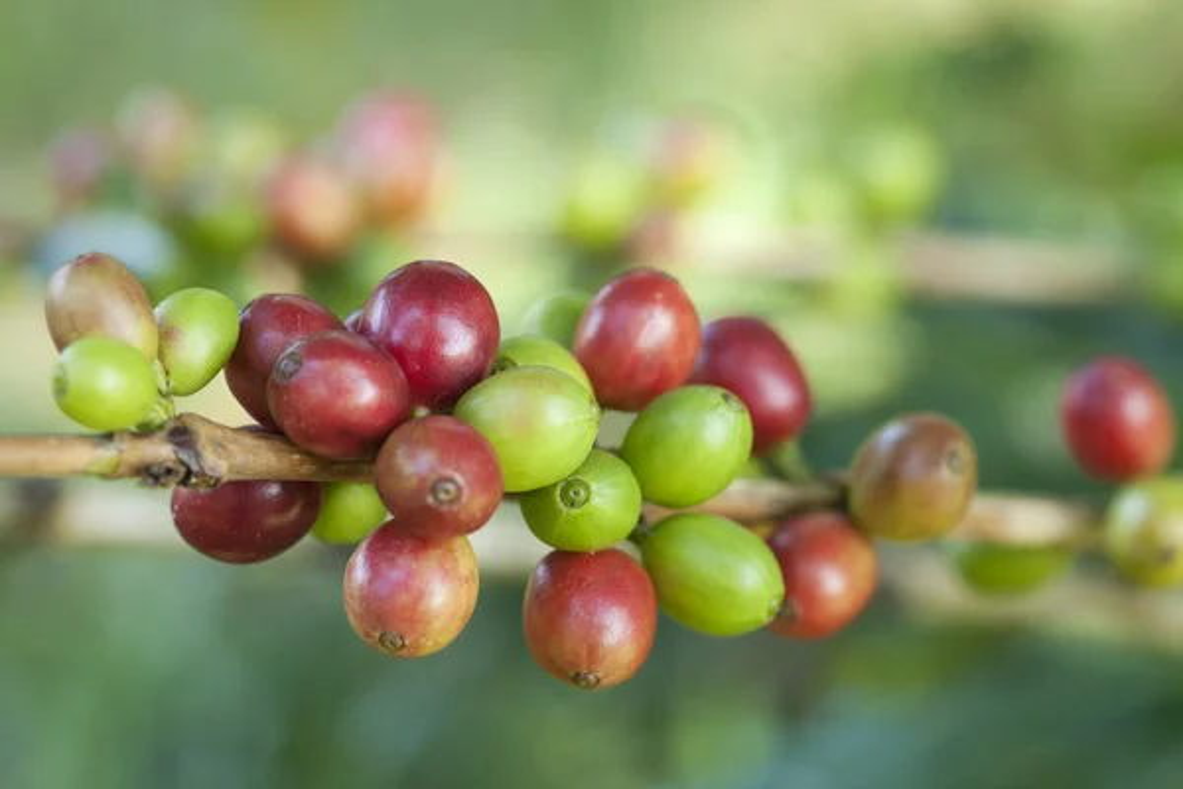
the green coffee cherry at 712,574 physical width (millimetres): 13
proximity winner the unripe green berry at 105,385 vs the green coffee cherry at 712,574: unripe green berry
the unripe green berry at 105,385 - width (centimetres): 1.0
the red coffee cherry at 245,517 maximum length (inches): 0.6
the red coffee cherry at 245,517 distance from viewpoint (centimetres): 22.2
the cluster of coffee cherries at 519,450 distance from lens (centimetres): 21.8
